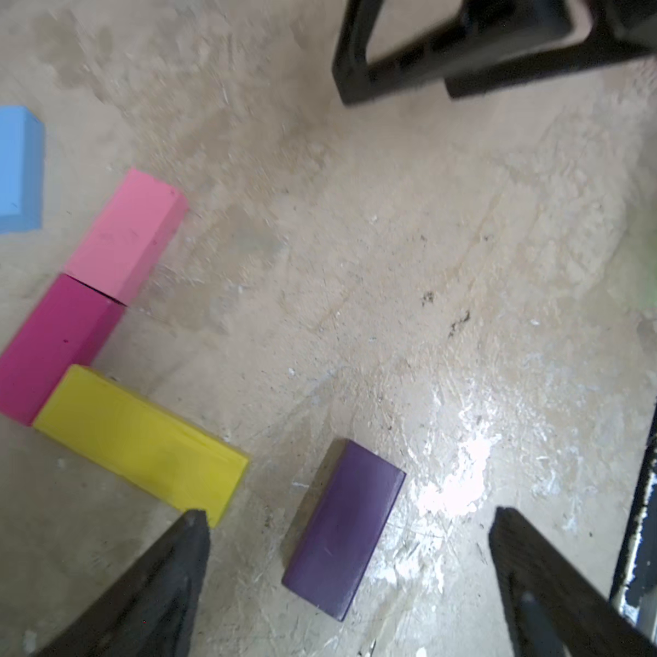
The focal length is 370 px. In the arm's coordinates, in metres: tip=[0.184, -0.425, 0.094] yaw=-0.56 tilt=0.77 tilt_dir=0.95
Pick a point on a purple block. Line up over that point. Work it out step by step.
Purple block: at (343, 535)
Spot straight below the gripper: (347, 496)
Gap right in the picture: about -0.002 m
Gap up in the picture: about -0.014 m
Picture right, in the arm's axes = (cos(yaw), sin(yaw)) = (cos(-0.56), sin(-0.56)) = (0.847, -0.531)
Picture up, in the arm's axes = (-sin(yaw), cos(yaw)) = (0.531, 0.847)
Move = gap right * picture right + gap up * picture up = -0.002 * (0.847, -0.531) + (-0.014) * (0.531, 0.847) = (-0.009, -0.011) m
Target = tip + move = (0.184, -0.425) + (-0.009, -0.011) = (0.175, -0.436) m
Length of the move = sqrt((-0.009)^2 + (-0.011)^2) = 0.014 m
Lined up before moving (within 0.02 m)? 0.014 < 0.02, so yes
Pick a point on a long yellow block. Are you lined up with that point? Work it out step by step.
Long yellow block: at (140, 437)
Spot straight below the gripper: (347, 496)
Gap right in the picture: about -0.089 m
Gap up in the picture: about 0.022 m
Picture right, in the arm's axes = (cos(yaw), sin(yaw)) = (cos(-0.56), sin(-0.56)) = (0.847, -0.531)
Picture up, in the arm's axes = (-sin(yaw), cos(yaw)) = (0.531, 0.847)
Move = gap right * picture right + gap up * picture up = -0.089 * (0.847, -0.531) + 0.022 * (0.531, 0.847) = (-0.064, 0.066) m
Target = tip + move = (0.184, -0.425) + (-0.064, 0.066) = (0.120, -0.359) m
Length of the move = sqrt((-0.064)^2 + 0.066^2) = 0.092 m
Lined up (within 0.02 m)? 0.092 >= 0.02, so no
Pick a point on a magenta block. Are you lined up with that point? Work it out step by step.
Magenta block: at (50, 347)
Spot straight below the gripper: (347, 496)
Gap right in the picture: about -0.132 m
Gap up in the picture: about 0.059 m
Picture right, in the arm's axes = (cos(yaw), sin(yaw)) = (cos(-0.56), sin(-0.56)) = (0.847, -0.531)
Picture up, in the arm's axes = (-sin(yaw), cos(yaw)) = (0.531, 0.847)
Move = gap right * picture right + gap up * picture up = -0.132 * (0.847, -0.531) + 0.059 * (0.531, 0.847) = (-0.080, 0.120) m
Target = tip + move = (0.184, -0.425) + (-0.080, 0.120) = (0.104, -0.305) m
Length of the move = sqrt((-0.080)^2 + 0.120^2) = 0.144 m
Lined up (within 0.02 m)? 0.144 >= 0.02, so no
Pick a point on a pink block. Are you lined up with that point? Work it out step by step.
Pink block: at (127, 235)
Spot straight below the gripper: (347, 496)
Gap right in the picture: about -0.107 m
Gap up in the picture: about 0.111 m
Picture right, in the arm's axes = (cos(yaw), sin(yaw)) = (cos(-0.56), sin(-0.56)) = (0.847, -0.531)
Picture up, in the arm's axes = (-sin(yaw), cos(yaw)) = (0.531, 0.847)
Move = gap right * picture right + gap up * picture up = -0.107 * (0.847, -0.531) + 0.111 * (0.531, 0.847) = (-0.032, 0.151) m
Target = tip + move = (0.184, -0.425) + (-0.032, 0.151) = (0.152, -0.274) m
Length of the move = sqrt((-0.032)^2 + 0.151^2) = 0.154 m
Lined up (within 0.02 m)? 0.154 >= 0.02, so no
